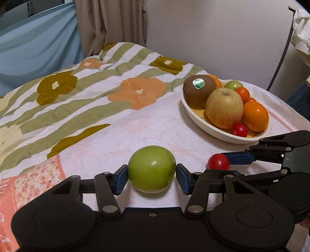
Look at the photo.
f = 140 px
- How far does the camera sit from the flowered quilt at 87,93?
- 61.2cm.
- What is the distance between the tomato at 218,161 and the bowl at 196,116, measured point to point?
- 7.9cm.
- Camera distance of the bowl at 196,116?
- 21.6cm.
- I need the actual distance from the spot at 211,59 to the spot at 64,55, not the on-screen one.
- 124.0cm.
